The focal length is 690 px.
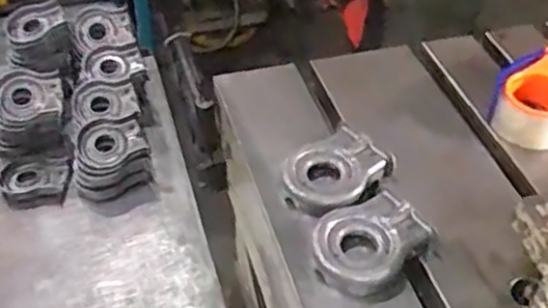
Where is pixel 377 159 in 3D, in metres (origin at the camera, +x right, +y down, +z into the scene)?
(0.122, 0.007, 0.811)

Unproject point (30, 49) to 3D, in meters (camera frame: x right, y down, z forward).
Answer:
(-0.494, -0.211, 1.392)

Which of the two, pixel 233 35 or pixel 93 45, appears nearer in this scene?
pixel 93 45

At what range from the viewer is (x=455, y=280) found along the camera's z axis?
712mm

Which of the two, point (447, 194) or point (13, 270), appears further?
point (13, 270)

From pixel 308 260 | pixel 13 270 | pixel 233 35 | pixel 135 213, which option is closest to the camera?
pixel 308 260

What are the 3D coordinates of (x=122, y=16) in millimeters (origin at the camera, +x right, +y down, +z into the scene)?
(-340, -306, 1534)

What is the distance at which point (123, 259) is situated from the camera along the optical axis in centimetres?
117.9

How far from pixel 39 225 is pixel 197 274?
31.0 centimetres

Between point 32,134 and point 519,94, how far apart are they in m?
0.90

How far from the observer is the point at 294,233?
29.19 inches

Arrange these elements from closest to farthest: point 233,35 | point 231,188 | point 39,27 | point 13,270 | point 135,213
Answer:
1. point 231,188
2. point 13,270
3. point 135,213
4. point 39,27
5. point 233,35

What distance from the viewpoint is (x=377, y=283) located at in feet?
2.28

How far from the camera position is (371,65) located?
105.9 centimetres

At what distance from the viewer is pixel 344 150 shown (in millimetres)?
797

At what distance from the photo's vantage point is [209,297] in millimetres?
1117

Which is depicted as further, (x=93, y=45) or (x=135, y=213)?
(x=93, y=45)

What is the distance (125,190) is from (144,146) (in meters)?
0.09

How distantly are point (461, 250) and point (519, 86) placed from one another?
0.28 metres

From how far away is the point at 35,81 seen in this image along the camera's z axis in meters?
1.31

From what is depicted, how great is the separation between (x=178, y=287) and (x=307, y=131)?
1.209 feet

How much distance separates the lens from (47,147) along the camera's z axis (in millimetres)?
1339

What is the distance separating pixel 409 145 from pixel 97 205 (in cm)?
69.4
